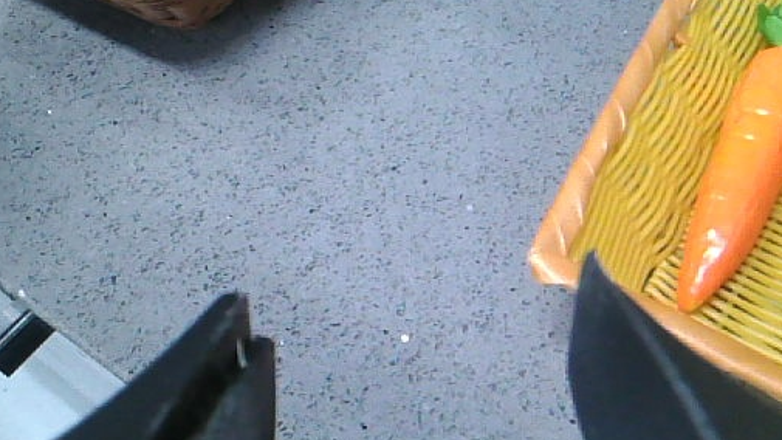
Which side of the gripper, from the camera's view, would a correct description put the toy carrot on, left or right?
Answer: Right.
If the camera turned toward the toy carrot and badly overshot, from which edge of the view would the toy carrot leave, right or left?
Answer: Left.
